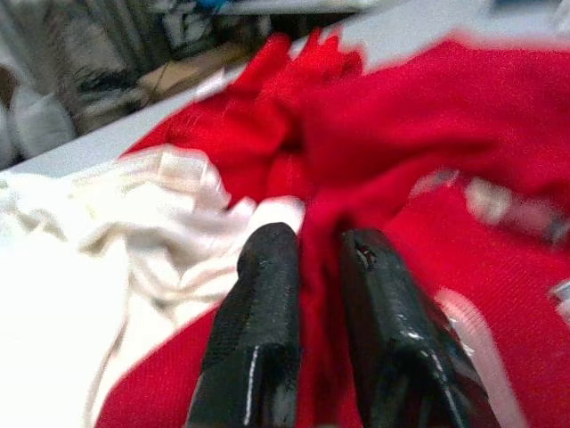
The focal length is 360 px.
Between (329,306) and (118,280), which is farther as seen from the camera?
(118,280)

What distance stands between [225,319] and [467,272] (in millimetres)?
65

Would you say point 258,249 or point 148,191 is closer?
point 258,249

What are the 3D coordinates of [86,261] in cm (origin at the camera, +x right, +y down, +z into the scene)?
(-9.7, 2.0, 17.3)

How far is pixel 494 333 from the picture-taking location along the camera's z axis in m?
0.080

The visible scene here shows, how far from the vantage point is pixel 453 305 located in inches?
3.28

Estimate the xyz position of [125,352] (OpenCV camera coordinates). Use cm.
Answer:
(-6.7, 5.5, 14.8)

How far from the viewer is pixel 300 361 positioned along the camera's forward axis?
0.060 meters

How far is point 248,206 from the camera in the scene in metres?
0.240

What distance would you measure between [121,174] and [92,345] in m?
0.113

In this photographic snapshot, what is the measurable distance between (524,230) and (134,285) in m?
0.200

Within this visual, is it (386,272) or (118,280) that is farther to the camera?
(118,280)

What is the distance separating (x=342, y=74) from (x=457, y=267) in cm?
38.1

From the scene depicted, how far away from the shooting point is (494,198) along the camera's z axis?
0.624 ft

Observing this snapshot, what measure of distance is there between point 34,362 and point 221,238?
0.098 metres

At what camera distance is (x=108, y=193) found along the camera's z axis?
0.206 metres

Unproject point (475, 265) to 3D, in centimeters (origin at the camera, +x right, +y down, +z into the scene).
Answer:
(5.1, 1.2, 9.6)

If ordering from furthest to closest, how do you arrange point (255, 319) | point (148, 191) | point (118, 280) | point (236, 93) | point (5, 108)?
point (5, 108) → point (236, 93) → point (148, 191) → point (118, 280) → point (255, 319)

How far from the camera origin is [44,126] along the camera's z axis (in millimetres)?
993

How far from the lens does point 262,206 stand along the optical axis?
24.2 cm

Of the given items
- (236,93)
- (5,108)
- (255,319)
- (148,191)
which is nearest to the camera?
(255,319)

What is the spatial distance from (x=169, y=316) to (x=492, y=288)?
13.8 centimetres

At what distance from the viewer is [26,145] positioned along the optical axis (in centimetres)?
99.8
